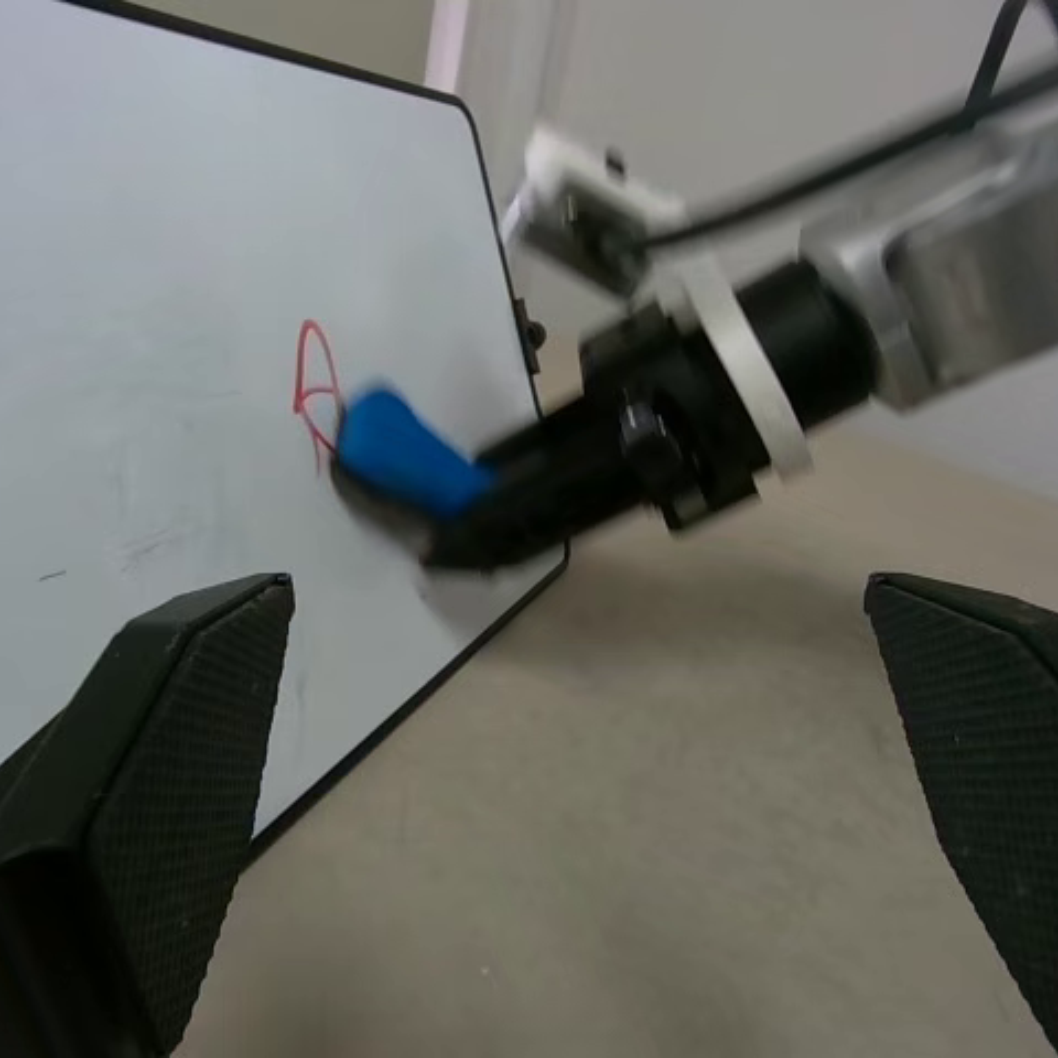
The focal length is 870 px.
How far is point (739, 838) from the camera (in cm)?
24.9
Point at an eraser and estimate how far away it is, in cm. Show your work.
Position in the image: (406, 457)
Opposite edges: (344, 409), (463, 510)
Size in pixels = sqrt((463 - 344)^2 + (510 - 409)^2) = 156 px
Actual size ≈ 4.5 cm
Distance from the camera = focal length * actual size / size in pixels = 870 * 4.5 / 156 = 25.1 cm
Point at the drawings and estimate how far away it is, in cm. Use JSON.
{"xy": [316, 382], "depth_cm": 24.6}
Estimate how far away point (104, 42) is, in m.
0.20
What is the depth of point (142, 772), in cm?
6.5
